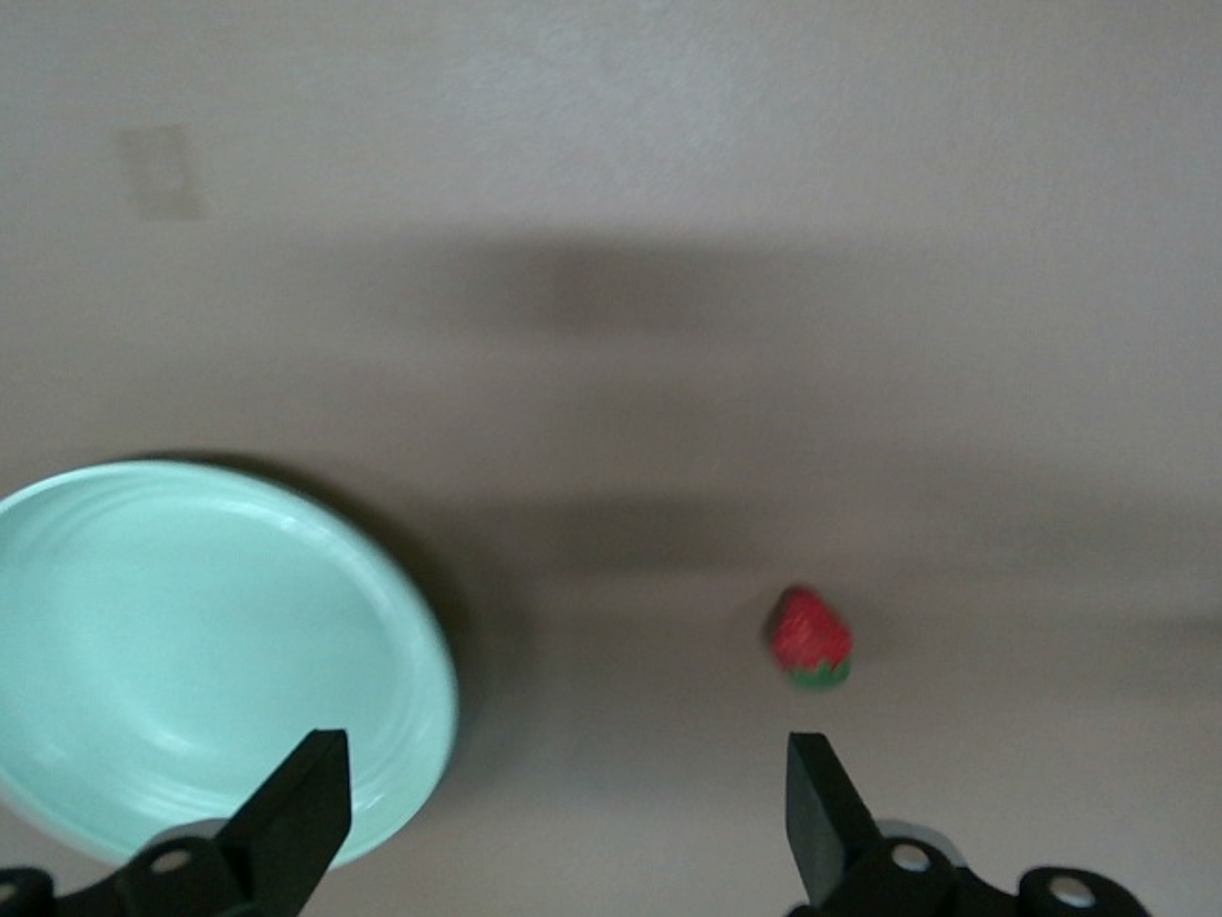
### what is distance of the strawberry seen at (812, 640) to the camera
I need it in cm. No need to be exact.
30 cm

### Width of the strawberry seen at (812, 640) please. I need it in cm. No need to be exact.
4 cm

### Let me know the depth of the mint-green plate seen at (197, 619). I need it in cm. No need to be exact.
30 cm

### Distance, the mint-green plate seen at (197, 619) to the strawberry seen at (812, 640) (cm)? No need to be exact.
25 cm

